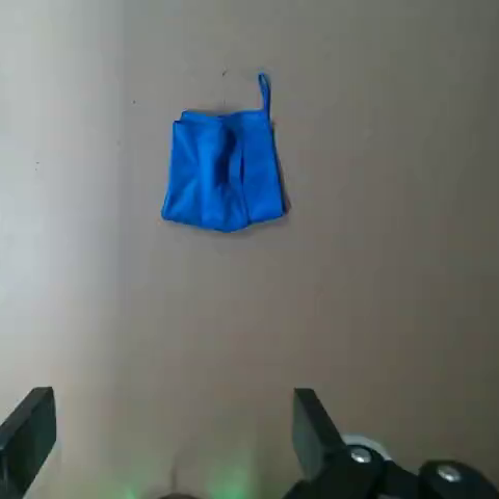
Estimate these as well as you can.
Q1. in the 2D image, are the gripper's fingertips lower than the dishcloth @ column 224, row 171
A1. Yes.

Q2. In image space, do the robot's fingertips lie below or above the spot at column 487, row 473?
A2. Above.

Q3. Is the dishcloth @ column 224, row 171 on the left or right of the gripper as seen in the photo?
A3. Right.

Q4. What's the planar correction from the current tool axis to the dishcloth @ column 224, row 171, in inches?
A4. Right by 1.6 inches / up by 4.6 inches.

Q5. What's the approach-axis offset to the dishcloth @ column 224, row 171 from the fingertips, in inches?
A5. ~15.3 inches.

